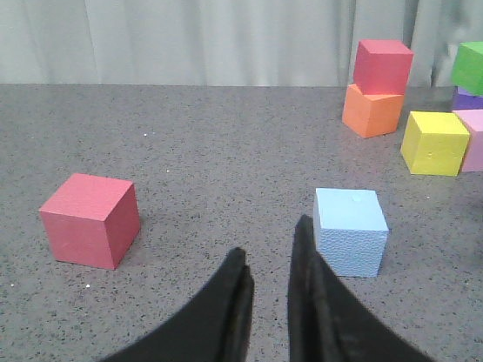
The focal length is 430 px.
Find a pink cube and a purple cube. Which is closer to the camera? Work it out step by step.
Pink cube: pixel (90, 217), depth: about 36.6 cm
Purple cube: pixel (463, 100), depth: about 63.6 cm
Comparison: 36.6 < 63.6
Closer: pink cube
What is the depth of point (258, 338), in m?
0.347
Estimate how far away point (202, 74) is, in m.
0.755
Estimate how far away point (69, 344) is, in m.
0.335
